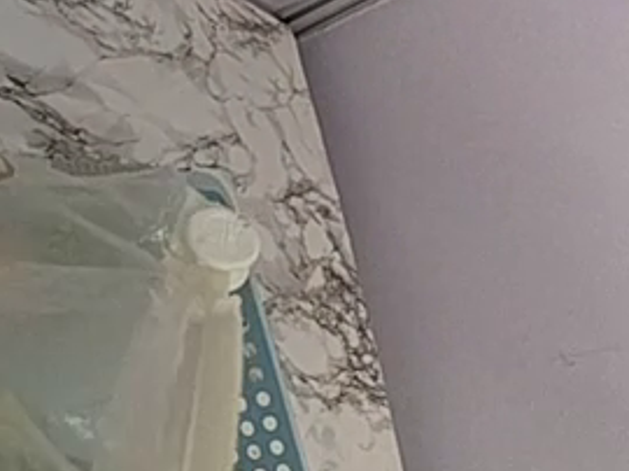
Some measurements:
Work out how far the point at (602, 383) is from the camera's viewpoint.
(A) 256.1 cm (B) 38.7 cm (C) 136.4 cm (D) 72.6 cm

D

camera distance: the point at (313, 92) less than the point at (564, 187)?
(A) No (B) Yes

A

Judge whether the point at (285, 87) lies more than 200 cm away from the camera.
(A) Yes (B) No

B

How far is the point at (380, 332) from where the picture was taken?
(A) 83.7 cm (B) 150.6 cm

A

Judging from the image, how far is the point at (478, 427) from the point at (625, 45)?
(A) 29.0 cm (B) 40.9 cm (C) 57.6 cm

B

